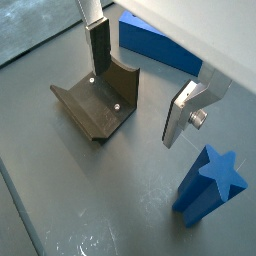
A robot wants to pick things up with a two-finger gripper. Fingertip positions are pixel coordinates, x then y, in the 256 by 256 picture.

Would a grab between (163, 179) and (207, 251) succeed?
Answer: No

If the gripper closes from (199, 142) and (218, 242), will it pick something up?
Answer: Yes

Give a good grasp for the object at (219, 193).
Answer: [[187, 153], [233, 218]]

